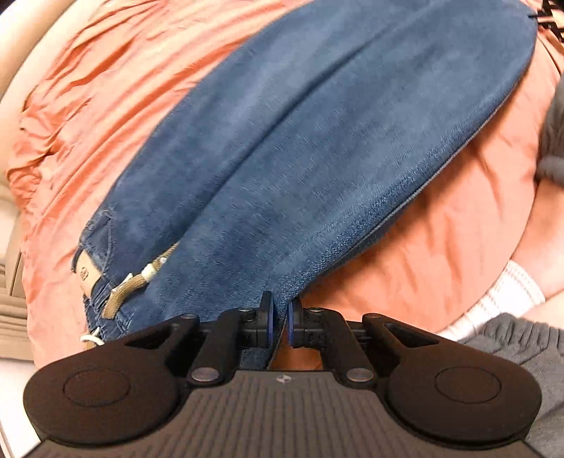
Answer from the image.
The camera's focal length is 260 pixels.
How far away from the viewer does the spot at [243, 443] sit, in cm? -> Roughly 4.0 centimetres from the viewpoint.
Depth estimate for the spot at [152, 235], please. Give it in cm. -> 19.8 centimetres from the camera.
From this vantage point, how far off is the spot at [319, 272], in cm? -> Estimated at 13.8 centimetres.
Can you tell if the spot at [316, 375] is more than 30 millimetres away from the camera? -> yes
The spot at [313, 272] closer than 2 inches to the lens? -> no
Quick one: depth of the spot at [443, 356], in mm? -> 63 millimetres, roughly.
